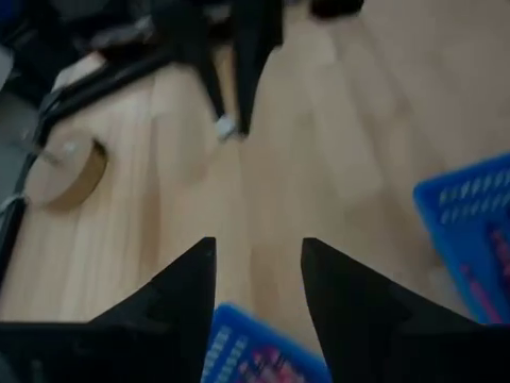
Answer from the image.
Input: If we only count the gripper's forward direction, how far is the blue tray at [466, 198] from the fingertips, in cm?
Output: 13.0
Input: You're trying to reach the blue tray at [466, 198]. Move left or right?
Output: right
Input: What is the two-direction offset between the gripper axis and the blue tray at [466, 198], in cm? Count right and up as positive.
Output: 15.4, -3.0
